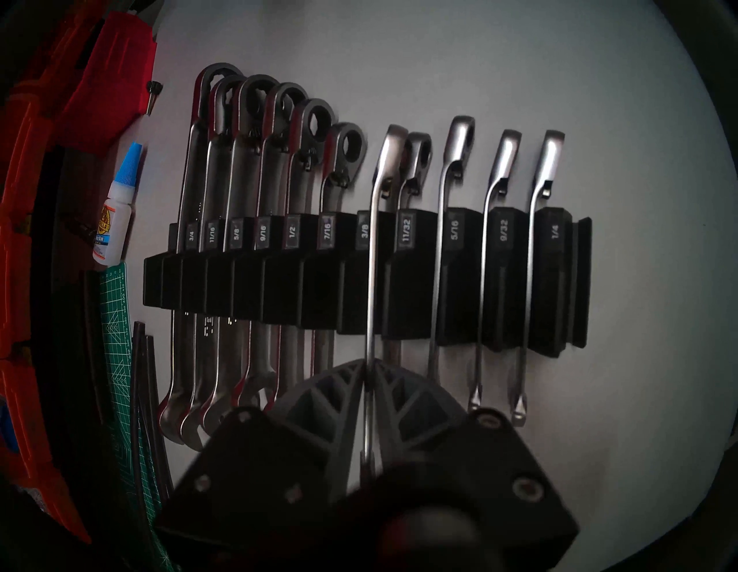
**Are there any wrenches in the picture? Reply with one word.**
Yes

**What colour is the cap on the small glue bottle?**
Blue

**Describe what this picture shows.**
A dark gripper holds one of a row of metal wrenches in a black labelled rack on a pale surface, with a small bottle, a green mat and red and orange items at the left.

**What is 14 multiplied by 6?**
14 multiplied by 6 is 84.

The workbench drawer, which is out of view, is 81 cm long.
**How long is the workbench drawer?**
The workbench drawer is 81 cm long.

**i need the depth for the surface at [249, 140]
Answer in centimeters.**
The surface at [249, 140] sits about 14.7 cm away.

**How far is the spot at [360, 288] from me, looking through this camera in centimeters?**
Around 11.6 cm.

